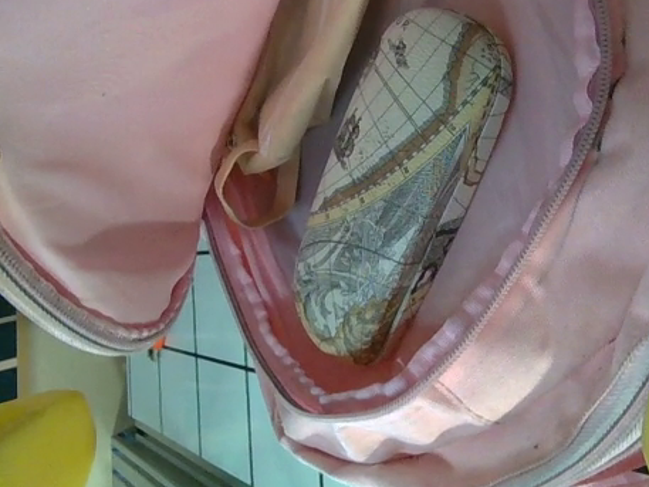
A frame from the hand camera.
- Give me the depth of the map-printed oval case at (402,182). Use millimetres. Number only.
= 215
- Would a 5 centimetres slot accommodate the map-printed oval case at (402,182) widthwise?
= No
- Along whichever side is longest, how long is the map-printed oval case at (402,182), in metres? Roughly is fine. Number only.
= 0.15
